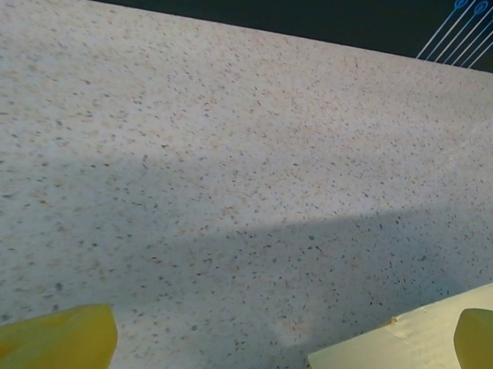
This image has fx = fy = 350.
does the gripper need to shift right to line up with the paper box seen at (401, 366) yes
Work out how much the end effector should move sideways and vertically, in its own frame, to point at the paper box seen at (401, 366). 0.047 metres to the right, 0.051 metres down
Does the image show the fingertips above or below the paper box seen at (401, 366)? above
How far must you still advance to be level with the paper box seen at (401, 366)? 0.026 metres
